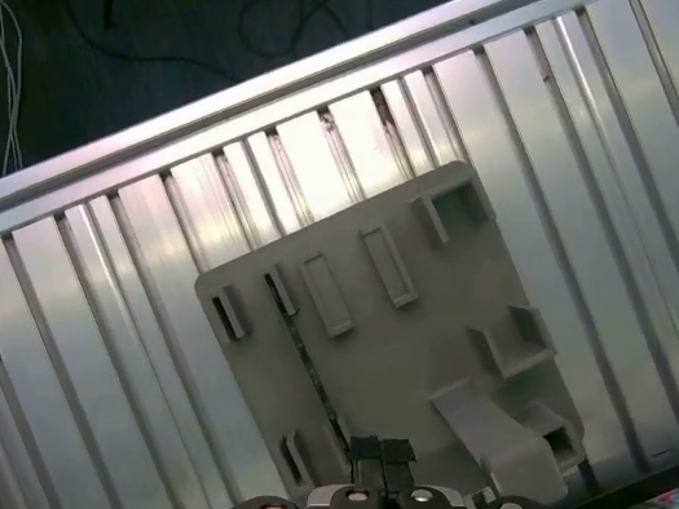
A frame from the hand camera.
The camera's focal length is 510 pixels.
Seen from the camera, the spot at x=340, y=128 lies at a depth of 361mm.
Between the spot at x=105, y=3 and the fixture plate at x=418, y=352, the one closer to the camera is the fixture plate at x=418, y=352.
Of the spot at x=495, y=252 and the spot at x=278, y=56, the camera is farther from the spot at x=278, y=56.
